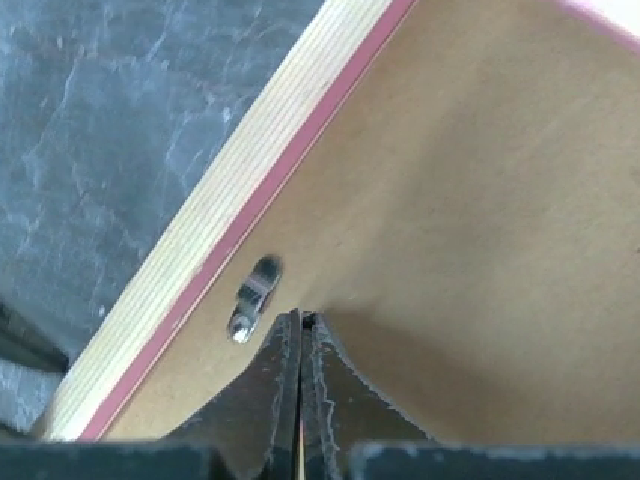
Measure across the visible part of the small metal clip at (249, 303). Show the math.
True size ≈ 2.3 cm
Endpoints: (233, 340), (271, 257)
Apparent size = √((271 − 233)² + (340 − 257)²) = 91 px
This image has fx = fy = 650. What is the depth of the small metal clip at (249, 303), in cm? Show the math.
Distance = focal length × true size ÷ apparent size = 650 × 2.3 ÷ 91 = 16.4 cm
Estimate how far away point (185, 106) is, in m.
0.20
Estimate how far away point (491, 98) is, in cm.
14.0
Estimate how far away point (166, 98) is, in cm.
19.9
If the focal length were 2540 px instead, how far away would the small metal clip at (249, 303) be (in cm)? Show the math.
Distance = focal length × true size ÷ apparent size = 2540 × 2.3 ÷ 91 = 64.2 cm
